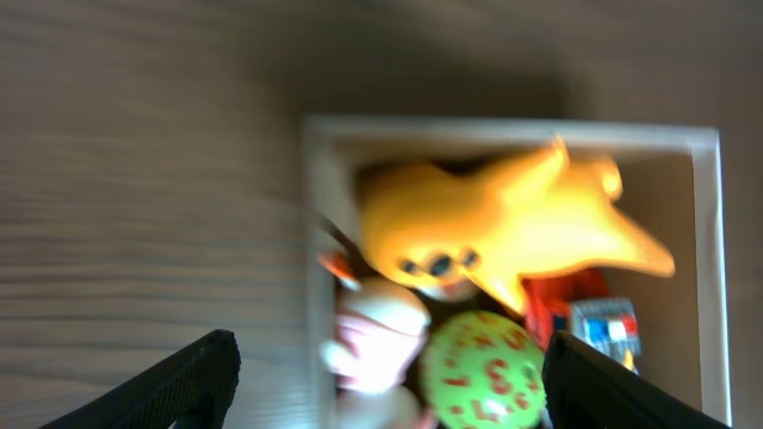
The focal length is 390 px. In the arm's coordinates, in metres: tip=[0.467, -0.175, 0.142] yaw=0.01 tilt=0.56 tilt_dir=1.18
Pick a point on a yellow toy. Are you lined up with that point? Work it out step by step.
Yellow toy: pixel (494, 227)
Spot straight below the gripper: (328, 286)
Gap right in the image ≈ 0.071 m
Gap up in the image ≈ 0.034 m
Image right, in the arm's axes = (cos(yaw), sin(yaw)) = (cos(0.01), sin(0.01)) = (1.000, 0.010)
Image up, in the arm's axes = (-sin(yaw), cos(yaw)) = (-0.010, 1.000)
Move = gap right × image right + gap up × image up = 0.071 × (1.000, 0.010) + 0.034 × (-0.010, 1.000) = (0.071, 0.035) m
New position = tip + move = (0.467, -0.175) + (0.071, 0.035) = (0.538, -0.140) m
Distance to move = √(0.071² + 0.035²) = 0.079 m
Lined up (within 0.02 m)? 0.079 ≥ 0.02, so no
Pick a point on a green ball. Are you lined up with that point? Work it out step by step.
Green ball: pixel (483, 356)
Spot straight below the gripper: (328, 286)
Gap right in the image ≈ 0.073 m
Gap up in the image ≈ -0.031 m
Image right, in the arm's axes = (cos(yaw), sin(yaw)) = (cos(0.01), sin(0.01)) = (1.000, 0.010)
Image up, in the arm's axes = (-sin(yaw), cos(yaw)) = (-0.010, 1.000)
Move = gap right × image right + gap up × image up = 0.073 × (1.000, 0.010) + (-0.031) × (-0.010, 1.000) = (0.073, -0.030) m
New position = tip + move = (0.467, -0.175) + (0.073, -0.030) = (0.540, -0.205) m
Distance to move = √(0.073² + (-0.030)²) = 0.079 m
Lined up (within 0.02 m)? 0.079 ≥ 0.02, so no
